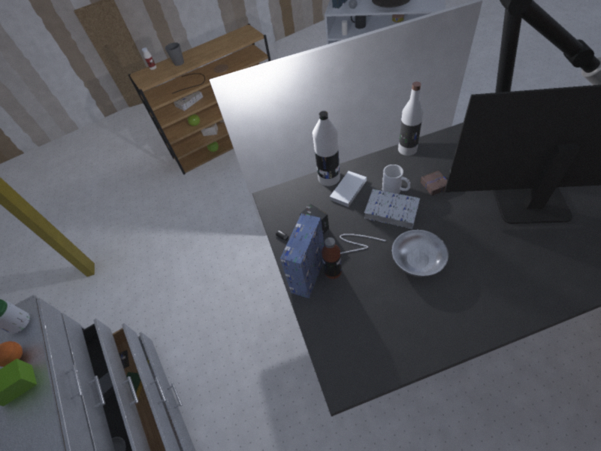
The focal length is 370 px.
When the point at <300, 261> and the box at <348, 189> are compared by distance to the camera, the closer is the point at <300, 261>.
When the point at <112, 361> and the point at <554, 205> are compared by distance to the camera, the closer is the point at <554, 205>.
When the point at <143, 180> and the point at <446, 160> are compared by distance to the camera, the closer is the point at <446, 160>.
